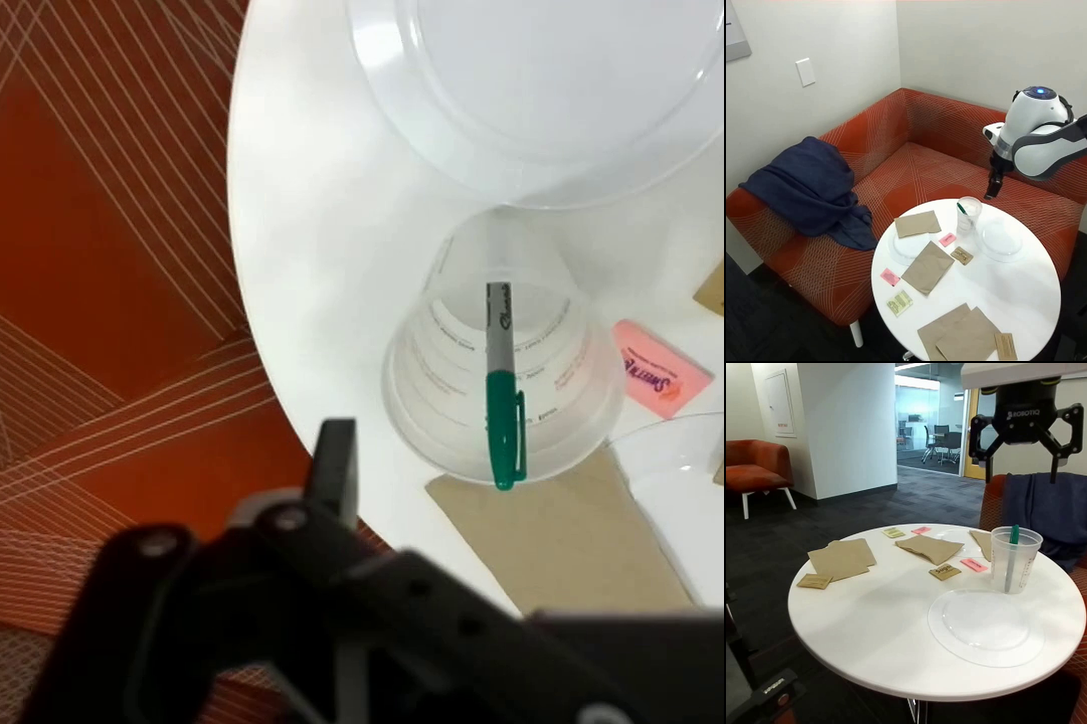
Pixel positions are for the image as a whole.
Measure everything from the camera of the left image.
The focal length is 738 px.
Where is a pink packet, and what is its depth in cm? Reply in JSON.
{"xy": [661, 370], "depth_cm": 40.0}
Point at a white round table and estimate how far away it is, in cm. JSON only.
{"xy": [300, 252], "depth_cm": 39.3}
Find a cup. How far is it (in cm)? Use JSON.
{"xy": [426, 397], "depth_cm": 33.2}
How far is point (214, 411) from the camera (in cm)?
80.3
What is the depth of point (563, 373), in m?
0.347
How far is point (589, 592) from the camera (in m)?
0.485
